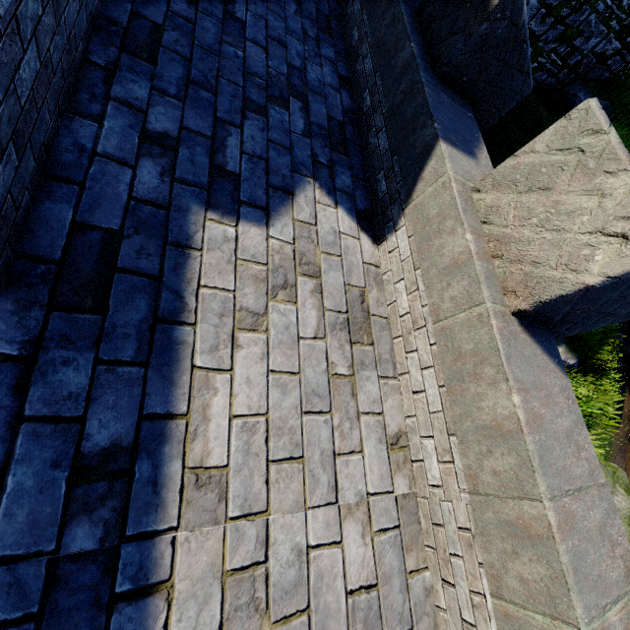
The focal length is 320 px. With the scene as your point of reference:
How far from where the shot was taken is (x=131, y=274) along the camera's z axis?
2178 mm

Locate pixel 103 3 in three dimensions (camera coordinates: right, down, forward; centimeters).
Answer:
(-194, -287, 290)

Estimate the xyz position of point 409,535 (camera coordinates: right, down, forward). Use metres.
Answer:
(0.77, 1.80, 2.56)

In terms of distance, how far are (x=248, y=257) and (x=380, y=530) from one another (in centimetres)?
243

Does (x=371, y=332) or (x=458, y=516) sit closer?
(x=458, y=516)

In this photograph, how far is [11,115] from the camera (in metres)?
1.58

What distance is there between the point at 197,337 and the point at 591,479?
119 inches

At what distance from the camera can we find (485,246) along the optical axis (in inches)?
109

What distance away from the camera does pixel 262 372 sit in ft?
7.93

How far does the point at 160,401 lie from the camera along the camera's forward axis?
2008mm

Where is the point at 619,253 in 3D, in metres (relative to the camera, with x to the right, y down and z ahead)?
(1.93, -0.39, 2.00)

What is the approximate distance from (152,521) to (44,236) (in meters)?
1.85

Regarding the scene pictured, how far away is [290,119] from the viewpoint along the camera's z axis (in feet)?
12.3

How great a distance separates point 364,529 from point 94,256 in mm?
2761

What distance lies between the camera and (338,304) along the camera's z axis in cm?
304

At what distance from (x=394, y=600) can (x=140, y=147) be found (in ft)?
13.2

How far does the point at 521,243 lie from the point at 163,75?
3.53 m

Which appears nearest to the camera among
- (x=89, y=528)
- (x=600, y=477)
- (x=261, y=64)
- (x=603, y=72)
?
(x=89, y=528)

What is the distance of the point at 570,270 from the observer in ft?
7.28

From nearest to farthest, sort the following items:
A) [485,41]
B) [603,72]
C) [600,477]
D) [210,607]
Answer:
[210,607]
[600,477]
[485,41]
[603,72]

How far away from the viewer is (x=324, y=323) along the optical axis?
2.91 meters

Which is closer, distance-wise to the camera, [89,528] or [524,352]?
[89,528]

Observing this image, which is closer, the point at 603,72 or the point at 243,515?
the point at 243,515
